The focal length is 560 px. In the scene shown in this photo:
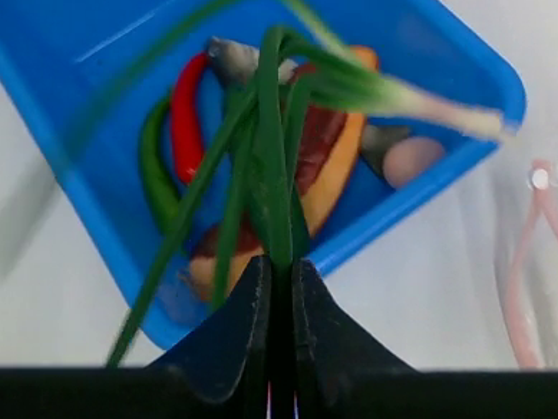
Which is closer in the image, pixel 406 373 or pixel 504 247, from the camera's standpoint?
pixel 406 373

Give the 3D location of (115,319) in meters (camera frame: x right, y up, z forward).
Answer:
(-0.144, -0.095, 0.494)

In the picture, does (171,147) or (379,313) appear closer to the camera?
(379,313)

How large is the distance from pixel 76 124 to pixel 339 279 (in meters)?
0.271

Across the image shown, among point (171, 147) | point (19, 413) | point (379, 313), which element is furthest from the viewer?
point (171, 147)

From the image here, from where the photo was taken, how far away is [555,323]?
0.445 m

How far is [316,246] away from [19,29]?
0.336m

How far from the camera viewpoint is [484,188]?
0.491 m

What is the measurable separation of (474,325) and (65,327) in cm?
35.1

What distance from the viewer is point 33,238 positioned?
0.531 m

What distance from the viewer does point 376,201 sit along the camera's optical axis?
49.5 cm

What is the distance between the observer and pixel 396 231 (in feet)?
1.602

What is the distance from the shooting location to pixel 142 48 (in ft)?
1.923

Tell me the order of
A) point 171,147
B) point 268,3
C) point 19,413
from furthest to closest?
point 268,3 → point 171,147 → point 19,413

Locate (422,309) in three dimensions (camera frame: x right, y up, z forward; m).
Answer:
(0.118, -0.082, 0.463)

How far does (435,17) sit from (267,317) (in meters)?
0.369

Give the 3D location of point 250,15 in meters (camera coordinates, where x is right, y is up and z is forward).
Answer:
(-0.031, 0.206, 0.585)

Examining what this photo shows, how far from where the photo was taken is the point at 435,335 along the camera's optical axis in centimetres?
45.4

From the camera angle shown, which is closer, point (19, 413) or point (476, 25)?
point (19, 413)

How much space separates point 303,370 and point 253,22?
0.551 metres

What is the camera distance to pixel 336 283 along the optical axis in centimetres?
47.9

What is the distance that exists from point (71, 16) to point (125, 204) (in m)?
0.202

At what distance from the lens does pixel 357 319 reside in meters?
0.467
